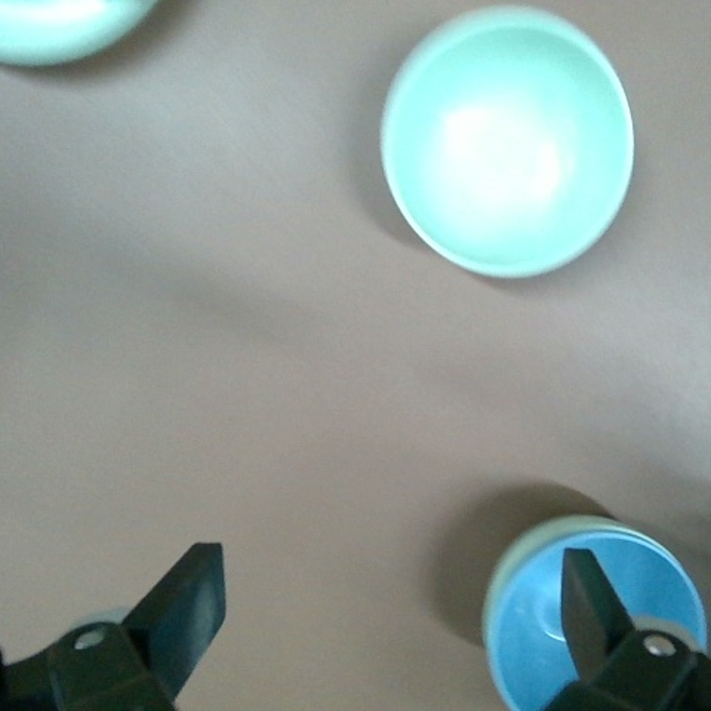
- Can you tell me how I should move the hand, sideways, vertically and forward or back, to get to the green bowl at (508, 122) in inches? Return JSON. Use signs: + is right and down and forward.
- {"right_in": 2.3, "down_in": -7.5, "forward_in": 7.7}
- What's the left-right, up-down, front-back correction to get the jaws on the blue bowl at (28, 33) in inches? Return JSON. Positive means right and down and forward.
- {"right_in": -8.9, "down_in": -9.4, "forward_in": 7.6}
